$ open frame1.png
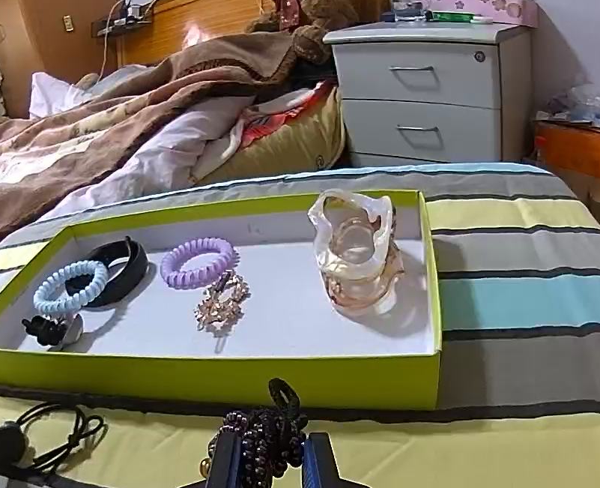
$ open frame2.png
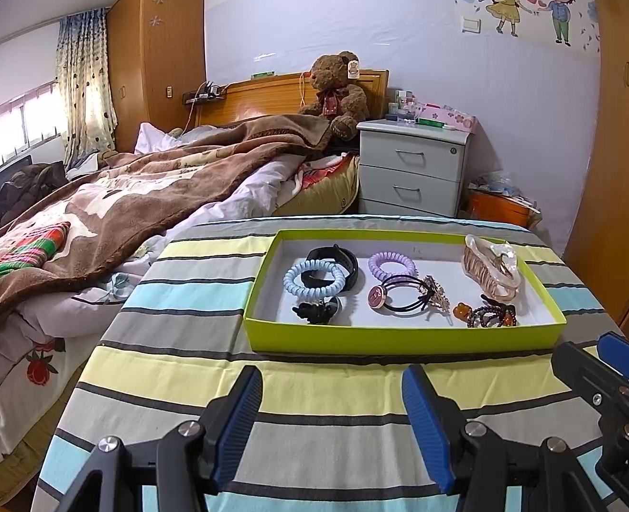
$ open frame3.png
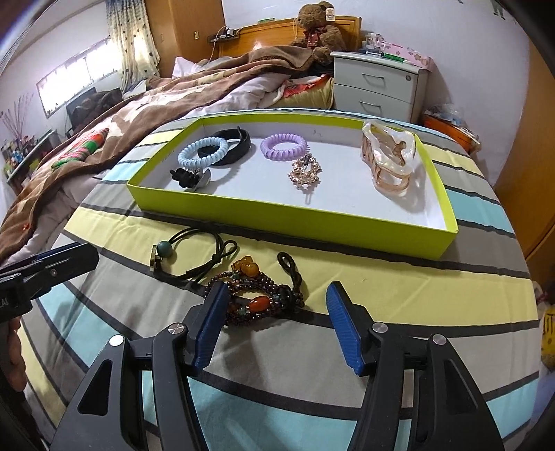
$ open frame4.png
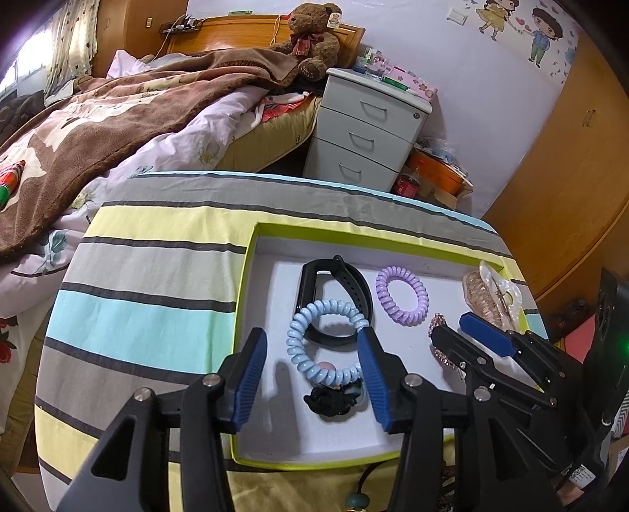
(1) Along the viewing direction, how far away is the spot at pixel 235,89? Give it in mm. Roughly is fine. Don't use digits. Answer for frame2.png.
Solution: One thousand seven hundred twenty-two millimetres.
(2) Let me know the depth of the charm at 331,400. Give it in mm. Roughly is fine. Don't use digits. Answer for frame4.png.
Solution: One hundred eighteen millimetres.
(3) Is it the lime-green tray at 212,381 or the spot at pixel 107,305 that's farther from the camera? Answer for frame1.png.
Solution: The spot at pixel 107,305.
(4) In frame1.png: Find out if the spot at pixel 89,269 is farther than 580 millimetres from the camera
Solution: No.
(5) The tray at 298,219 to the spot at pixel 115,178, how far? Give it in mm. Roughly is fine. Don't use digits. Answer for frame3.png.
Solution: Two hundred ninety-six millimetres.
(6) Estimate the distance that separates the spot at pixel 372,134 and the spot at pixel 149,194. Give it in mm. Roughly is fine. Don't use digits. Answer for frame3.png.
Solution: Two hundred twelve millimetres.
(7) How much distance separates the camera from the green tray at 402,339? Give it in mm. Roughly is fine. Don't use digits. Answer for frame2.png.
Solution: One hundred ninety-nine millimetres.
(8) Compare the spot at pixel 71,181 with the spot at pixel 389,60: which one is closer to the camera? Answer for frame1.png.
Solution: The spot at pixel 71,181.
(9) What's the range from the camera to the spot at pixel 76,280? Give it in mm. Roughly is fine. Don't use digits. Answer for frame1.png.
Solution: Two hundred ninety-nine millimetres.
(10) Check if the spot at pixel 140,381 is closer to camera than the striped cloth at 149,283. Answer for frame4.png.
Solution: Yes.
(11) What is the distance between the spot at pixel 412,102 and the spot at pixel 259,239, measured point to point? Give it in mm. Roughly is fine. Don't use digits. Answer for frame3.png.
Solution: Nine hundred eighteen millimetres.
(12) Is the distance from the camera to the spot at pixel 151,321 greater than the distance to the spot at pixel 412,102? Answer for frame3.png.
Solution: No.
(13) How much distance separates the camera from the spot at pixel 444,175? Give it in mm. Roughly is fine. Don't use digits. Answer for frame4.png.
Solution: Nine hundred seventy-three millimetres.
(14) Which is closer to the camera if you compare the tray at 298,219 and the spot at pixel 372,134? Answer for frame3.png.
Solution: The tray at 298,219.
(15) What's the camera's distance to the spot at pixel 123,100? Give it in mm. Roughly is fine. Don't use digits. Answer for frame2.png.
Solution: One thousand seven hundred sixty-one millimetres.
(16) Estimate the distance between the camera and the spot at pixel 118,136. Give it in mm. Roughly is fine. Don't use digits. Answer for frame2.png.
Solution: One thousand nine hundred ninety-two millimetres.
